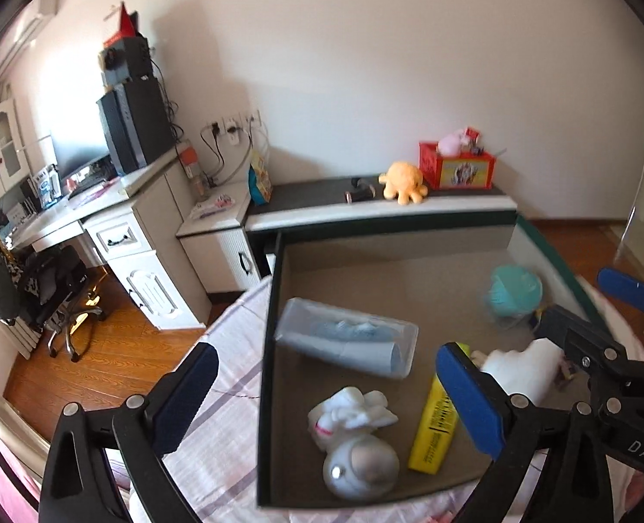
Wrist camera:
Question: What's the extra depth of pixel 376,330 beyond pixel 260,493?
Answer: 6.5 cm

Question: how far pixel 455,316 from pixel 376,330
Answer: 11.1 cm

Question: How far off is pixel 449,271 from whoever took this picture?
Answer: 26.5 cm

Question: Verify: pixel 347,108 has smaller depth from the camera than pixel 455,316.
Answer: no

